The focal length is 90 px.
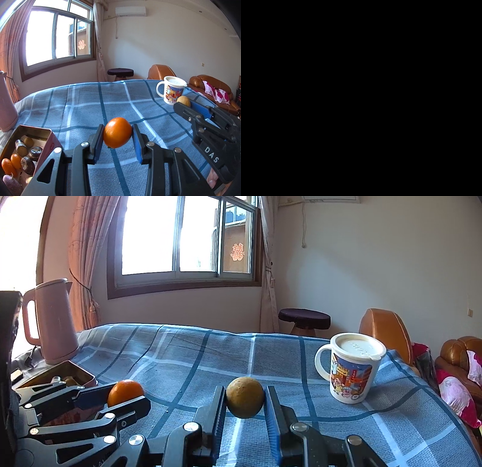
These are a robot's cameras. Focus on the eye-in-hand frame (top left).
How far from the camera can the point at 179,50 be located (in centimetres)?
170.2

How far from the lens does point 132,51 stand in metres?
2.086

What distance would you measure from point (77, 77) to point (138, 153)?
1790mm

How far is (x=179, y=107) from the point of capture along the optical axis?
0.374 feet

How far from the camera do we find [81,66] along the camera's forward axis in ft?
5.381

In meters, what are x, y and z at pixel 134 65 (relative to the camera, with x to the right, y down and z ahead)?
(0.443, -0.978, 2.250)

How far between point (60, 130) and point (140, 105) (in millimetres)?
271

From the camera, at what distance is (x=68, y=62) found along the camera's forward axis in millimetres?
1272

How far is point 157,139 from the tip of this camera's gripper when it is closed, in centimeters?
11.6

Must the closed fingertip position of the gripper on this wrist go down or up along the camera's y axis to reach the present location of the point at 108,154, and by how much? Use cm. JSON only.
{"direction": "down", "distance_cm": 6.6}

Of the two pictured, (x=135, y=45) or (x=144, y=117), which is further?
(x=135, y=45)

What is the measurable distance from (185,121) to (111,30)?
2631 millimetres

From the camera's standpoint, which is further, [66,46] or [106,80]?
[106,80]

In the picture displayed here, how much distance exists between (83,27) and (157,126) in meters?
2.350

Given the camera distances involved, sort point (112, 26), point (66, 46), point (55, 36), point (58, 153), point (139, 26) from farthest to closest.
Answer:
1. point (112, 26)
2. point (139, 26)
3. point (66, 46)
4. point (55, 36)
5. point (58, 153)

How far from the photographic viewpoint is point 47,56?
92.2cm

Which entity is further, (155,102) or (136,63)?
(136,63)

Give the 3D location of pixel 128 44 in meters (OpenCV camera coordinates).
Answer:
(0.272, -1.516, 2.014)

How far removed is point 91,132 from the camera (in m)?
0.210

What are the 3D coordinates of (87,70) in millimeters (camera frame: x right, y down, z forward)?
(-676, -728, 1847)

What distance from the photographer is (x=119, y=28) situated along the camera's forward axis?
1832 mm

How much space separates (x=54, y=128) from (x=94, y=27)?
242.3 cm

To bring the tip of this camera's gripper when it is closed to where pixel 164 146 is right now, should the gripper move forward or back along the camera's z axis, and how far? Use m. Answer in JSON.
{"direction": "forward", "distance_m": 0.033}

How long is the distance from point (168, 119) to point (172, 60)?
2.388 metres

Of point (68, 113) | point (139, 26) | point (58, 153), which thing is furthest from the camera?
point (139, 26)

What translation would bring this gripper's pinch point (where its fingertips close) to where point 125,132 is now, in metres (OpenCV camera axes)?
(0.009, -0.001, -0.029)

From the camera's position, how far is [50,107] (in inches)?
10.65
